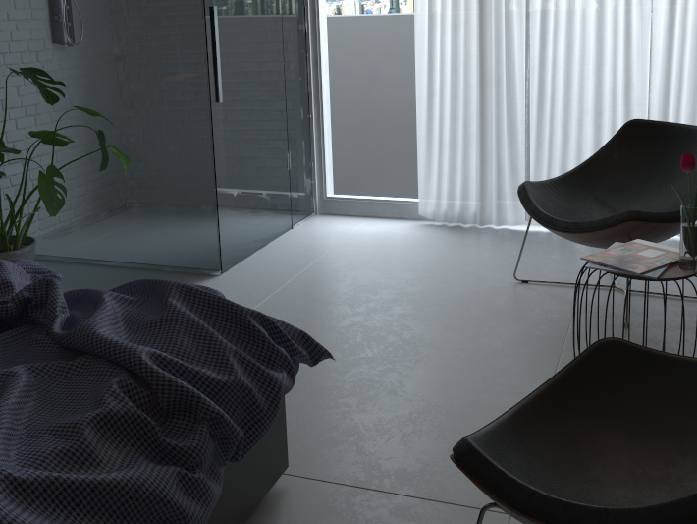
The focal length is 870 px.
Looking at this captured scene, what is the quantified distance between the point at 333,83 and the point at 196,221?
1.38 m

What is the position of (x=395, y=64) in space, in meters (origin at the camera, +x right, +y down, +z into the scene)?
(0.27, -1.13, 4.88)

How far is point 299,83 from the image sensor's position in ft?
16.0

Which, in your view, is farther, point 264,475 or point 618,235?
point 618,235

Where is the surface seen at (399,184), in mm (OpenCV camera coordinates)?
(298, -457, 5088)

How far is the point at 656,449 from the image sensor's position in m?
1.97

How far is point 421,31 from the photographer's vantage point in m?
4.65

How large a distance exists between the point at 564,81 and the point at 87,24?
2416 mm

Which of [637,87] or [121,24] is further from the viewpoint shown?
[637,87]

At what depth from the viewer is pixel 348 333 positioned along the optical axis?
3450 millimetres

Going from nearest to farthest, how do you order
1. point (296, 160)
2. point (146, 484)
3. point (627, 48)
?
point (146, 484)
point (627, 48)
point (296, 160)

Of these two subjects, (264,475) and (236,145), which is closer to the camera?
(264,475)

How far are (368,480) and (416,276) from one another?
5.66 feet

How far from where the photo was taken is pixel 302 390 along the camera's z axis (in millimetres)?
2986

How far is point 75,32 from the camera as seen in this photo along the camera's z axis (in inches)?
161

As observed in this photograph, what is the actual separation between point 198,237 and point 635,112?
7.54 feet

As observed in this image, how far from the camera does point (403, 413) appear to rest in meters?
2.81

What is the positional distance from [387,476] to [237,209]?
211 centimetres

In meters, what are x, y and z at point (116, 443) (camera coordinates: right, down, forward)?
(-0.43, 0.33, 1.63)

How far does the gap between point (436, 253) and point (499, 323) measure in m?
0.98

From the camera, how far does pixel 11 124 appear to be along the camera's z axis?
172 inches

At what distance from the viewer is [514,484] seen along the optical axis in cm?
160

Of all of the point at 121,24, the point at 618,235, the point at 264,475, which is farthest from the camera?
the point at 121,24
